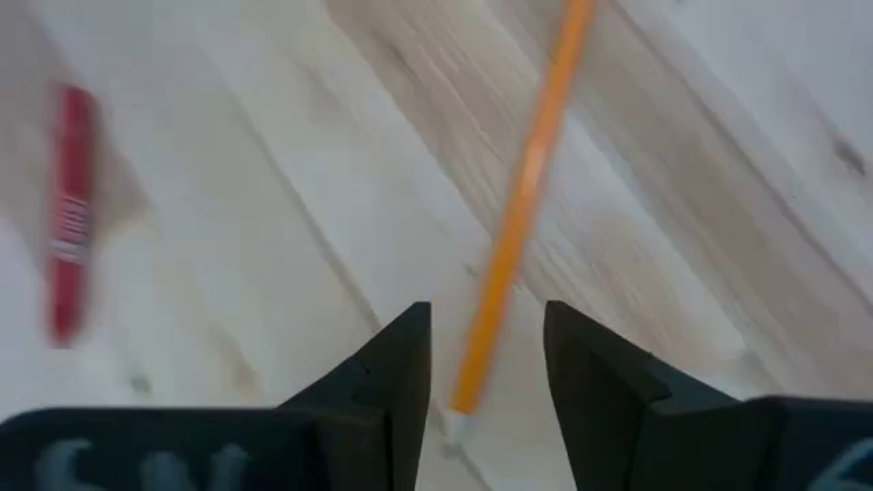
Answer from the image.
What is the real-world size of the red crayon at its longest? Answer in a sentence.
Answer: Lengthwise, the red crayon comes in at around 8.8 cm.
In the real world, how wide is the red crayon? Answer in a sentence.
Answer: The width across the red crayon works out to 1.1 cm.
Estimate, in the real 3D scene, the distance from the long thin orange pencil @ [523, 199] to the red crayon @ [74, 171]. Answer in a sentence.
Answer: A straight line from the long thin orange pencil @ [523, 199] to the red crayon @ [74, 171] would be 14.9 cm long.
